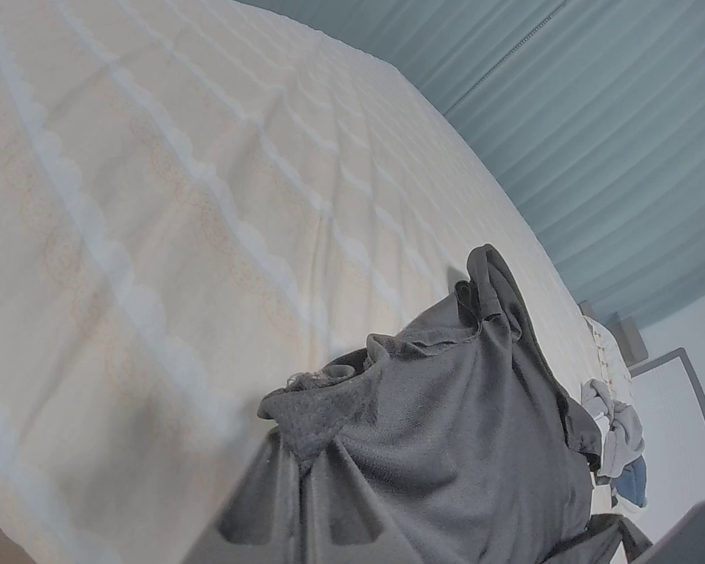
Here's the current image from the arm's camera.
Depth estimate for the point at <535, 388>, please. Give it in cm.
32.0 cm
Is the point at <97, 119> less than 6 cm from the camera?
no
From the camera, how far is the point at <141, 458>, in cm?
7.8 cm
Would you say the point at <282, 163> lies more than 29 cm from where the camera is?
no
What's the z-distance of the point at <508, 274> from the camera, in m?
0.296 m
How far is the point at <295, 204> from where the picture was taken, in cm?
20.1 cm
